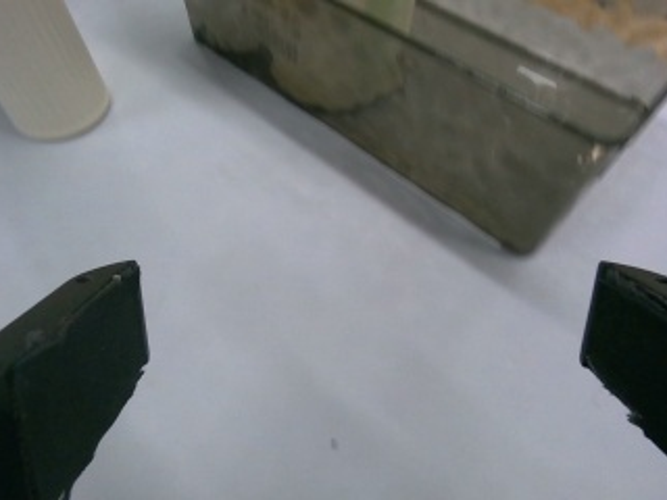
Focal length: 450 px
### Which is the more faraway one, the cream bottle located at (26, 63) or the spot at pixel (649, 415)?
My answer is the cream bottle located at (26, 63).

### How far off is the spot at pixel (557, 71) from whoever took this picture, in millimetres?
It's 291 mm away.

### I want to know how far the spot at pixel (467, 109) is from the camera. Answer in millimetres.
180 mm.

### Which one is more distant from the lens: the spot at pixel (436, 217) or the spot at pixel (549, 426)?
The spot at pixel (436, 217) sits farther back.

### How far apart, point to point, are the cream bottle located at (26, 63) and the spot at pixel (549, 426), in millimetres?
They're about 281 mm apart.

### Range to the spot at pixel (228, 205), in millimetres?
I'd say 230 mm.

